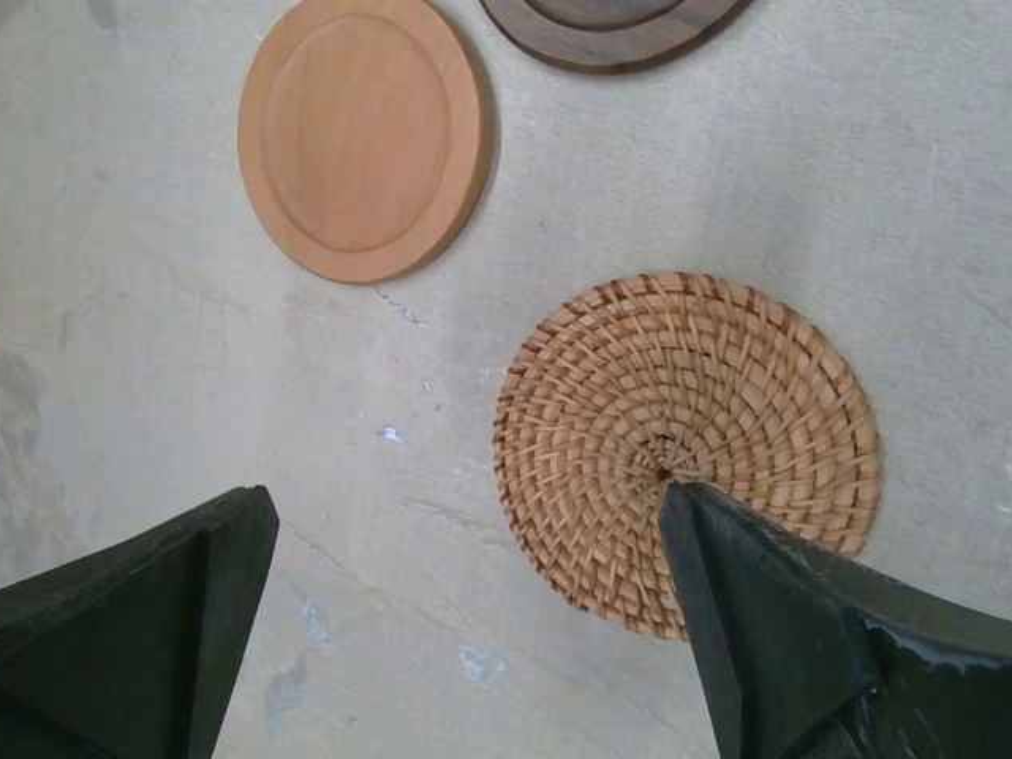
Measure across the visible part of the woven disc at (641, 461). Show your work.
Real size: about 10.8 cm
Opposite edges: (511, 527), (843, 361)
Size in the image = sqrt((843 - 511)^2 + (527 - 361)^2) = 371 px
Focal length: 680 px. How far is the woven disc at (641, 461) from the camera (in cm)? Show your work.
Distance = focal length * real size / size in the image = 680 * 10.8 / 371 = 19.8 cm
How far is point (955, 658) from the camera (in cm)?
5.6
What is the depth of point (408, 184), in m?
0.208
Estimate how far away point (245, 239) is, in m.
0.240
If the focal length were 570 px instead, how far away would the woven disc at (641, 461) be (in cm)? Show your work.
Distance = focal length * real size / size in the image = 570 * 10.8 / 371 = 16.6 cm
